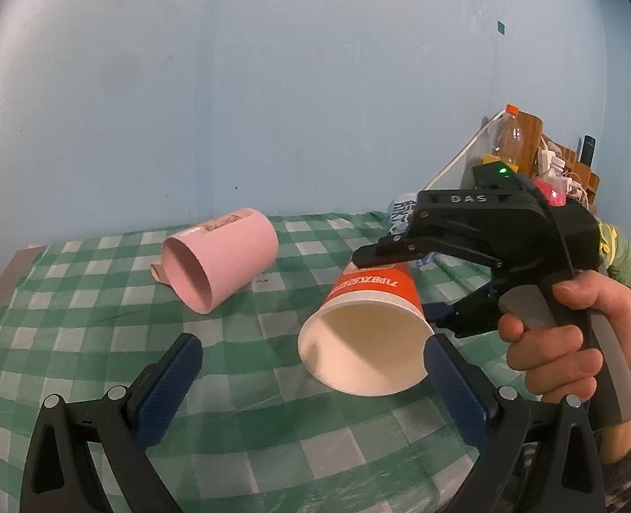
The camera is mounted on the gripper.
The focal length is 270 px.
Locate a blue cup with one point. I can't find the blue cup in this picture.
Locate the pink cup with one point. (220, 262)
Is the separation between the point at (436, 107) and the camera under 7 inches? Answer yes or no. no
